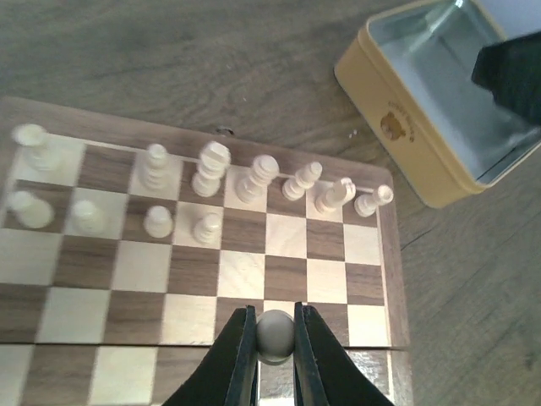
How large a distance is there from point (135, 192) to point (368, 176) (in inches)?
7.14

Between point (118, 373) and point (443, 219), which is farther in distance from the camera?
point (443, 219)

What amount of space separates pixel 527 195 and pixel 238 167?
1.133 ft

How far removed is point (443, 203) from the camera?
0.309m

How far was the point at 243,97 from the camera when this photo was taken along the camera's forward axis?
292mm

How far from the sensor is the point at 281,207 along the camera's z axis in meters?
0.242

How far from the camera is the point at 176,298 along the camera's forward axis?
0.199 m

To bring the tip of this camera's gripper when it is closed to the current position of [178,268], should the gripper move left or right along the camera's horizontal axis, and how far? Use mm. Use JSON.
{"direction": "left", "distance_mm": 59}

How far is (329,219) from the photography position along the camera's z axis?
0.825 ft

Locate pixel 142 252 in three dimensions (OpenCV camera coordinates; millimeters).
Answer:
(-80, 28, 201)

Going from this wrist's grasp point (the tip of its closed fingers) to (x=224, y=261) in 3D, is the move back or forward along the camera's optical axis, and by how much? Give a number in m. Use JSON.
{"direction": "forward", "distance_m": 0.120}

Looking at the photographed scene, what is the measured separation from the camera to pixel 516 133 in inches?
15.33

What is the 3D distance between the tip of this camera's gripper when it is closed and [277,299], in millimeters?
126

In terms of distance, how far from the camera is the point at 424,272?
29.6 cm

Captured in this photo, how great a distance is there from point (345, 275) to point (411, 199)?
12.5cm

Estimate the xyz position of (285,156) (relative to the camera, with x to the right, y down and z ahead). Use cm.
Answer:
(0.9, -3.8, 25.7)

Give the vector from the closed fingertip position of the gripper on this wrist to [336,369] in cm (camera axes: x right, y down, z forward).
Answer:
(1.0, -0.6, -3.6)

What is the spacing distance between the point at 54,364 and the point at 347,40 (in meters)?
0.379

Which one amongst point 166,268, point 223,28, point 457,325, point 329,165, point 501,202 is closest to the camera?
point 166,268

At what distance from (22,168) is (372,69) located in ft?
0.909

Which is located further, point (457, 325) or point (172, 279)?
point (457, 325)

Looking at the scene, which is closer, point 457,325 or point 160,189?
point 160,189

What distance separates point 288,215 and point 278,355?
15.7cm

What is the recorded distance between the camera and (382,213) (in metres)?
0.269

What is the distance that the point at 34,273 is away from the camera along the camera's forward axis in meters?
0.179

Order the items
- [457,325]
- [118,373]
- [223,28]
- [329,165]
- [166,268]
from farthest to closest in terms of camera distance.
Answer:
[223,28] > [457,325] > [329,165] > [166,268] > [118,373]

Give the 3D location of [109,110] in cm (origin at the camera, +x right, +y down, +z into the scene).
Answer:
(-12.5, -7.2, 24.9)
